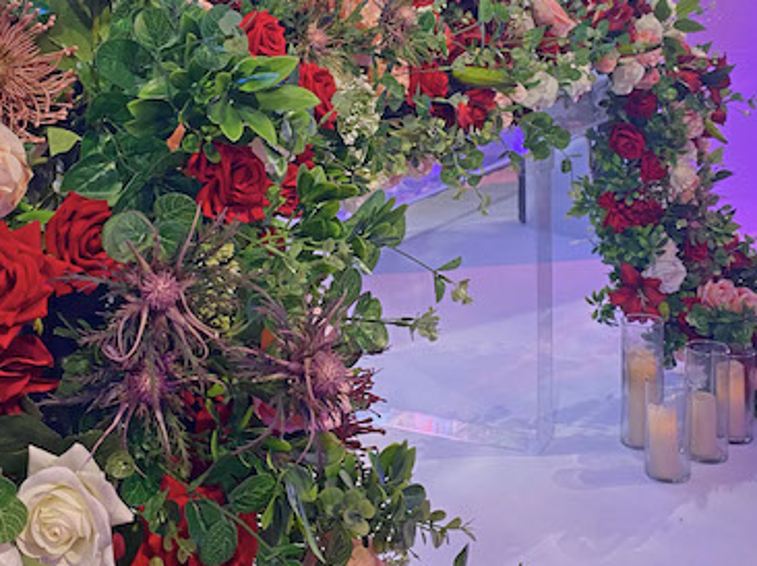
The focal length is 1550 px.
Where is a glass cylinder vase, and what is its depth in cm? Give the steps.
Location: (640, 372)
Opposite edges: (631, 447), (646, 315)
Span in the image = √((646 − 631)² + (447 − 315)²) = 133 px
Real span ≈ 26.2 cm
Depth = focal length × real span ÷ span in the image = 1550 × 26.2 ÷ 133 = 305.3 cm
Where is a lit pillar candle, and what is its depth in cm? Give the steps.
Location: (638, 391)
Opposite edges: (636, 447), (640, 350)
Span in the image = √((640 − 636)² + (447 − 350)²) = 97 px
Real span ≈ 19.2 cm
Depth = focal length × real span ÷ span in the image = 1550 × 19.2 ÷ 97 = 306.8 cm
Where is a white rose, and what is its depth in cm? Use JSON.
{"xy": [71, 513], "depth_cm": 110.0}
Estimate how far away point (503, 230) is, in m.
3.264
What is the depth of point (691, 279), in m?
3.242
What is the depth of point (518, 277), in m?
3.207
